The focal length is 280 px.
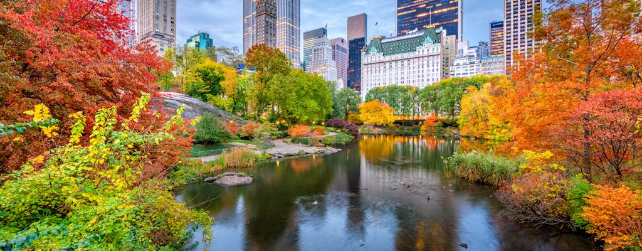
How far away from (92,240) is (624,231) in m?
10.4

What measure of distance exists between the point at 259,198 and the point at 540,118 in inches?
465

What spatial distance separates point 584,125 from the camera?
27.6 feet

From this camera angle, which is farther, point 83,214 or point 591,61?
point 591,61

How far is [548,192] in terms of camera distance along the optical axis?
8969mm

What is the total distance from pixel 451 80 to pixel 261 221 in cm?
7048

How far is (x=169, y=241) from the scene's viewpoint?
7031 millimetres

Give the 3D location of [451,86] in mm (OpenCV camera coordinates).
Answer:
(28931, -8714, 63188)

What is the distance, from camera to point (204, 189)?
46.2 feet

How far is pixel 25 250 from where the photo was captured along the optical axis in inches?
123

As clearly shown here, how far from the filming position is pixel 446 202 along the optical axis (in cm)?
1244

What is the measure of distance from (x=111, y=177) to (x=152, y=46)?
577cm

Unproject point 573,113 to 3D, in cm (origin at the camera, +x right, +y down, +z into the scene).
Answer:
(770, -35, 867)

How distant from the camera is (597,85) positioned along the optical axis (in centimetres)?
972

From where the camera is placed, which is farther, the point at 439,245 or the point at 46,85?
the point at 439,245

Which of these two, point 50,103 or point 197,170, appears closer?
point 50,103

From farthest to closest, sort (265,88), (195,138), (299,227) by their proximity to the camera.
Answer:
(265,88) → (195,138) → (299,227)

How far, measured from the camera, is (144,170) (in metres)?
6.04

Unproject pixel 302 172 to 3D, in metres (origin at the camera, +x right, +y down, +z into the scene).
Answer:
(-1.22, 3.07, 18.69)

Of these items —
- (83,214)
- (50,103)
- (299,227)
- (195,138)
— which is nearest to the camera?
(83,214)

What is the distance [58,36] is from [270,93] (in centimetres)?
2524

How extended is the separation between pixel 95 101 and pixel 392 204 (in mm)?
10924

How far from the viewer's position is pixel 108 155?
4.52m
